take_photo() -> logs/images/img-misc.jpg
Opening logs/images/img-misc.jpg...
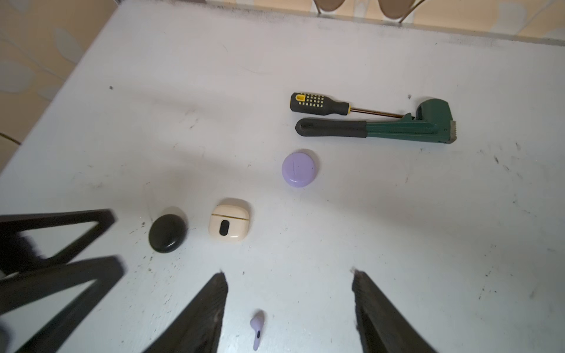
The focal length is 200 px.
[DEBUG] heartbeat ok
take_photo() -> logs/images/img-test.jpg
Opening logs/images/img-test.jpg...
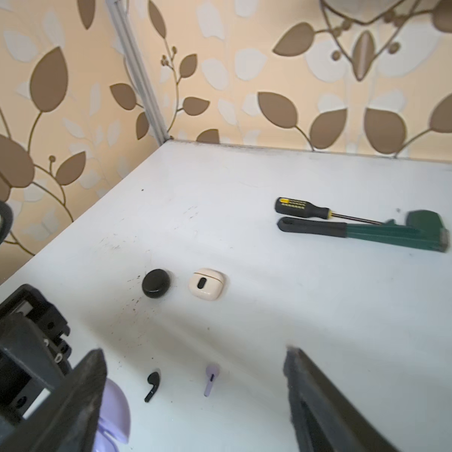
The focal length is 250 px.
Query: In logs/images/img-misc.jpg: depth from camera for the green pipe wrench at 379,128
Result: roughly 29.1 centimeters
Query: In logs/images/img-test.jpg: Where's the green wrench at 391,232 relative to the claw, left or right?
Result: right
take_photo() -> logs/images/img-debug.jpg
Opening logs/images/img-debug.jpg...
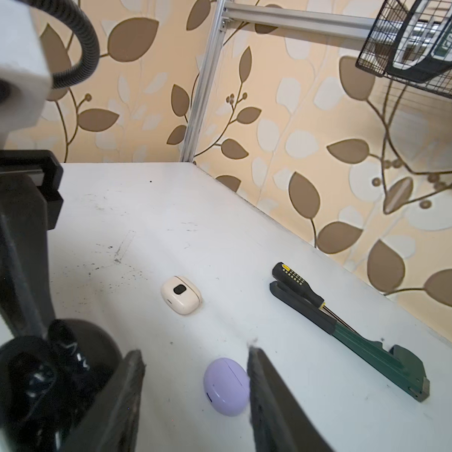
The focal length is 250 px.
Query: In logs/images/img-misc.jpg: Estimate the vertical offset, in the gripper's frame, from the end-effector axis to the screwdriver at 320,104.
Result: up by 3.6 centimeters
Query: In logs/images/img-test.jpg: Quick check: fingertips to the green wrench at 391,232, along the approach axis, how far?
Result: roughly 25.7 centimeters
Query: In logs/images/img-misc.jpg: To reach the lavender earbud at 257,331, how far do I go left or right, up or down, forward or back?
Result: left by 3.6 centimeters, then down by 17.3 centimeters, then forward by 6.6 centimeters
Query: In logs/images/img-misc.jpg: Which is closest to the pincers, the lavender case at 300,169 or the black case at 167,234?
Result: the lavender case
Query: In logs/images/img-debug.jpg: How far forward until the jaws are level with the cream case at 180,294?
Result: roughly 19.4 centimeters
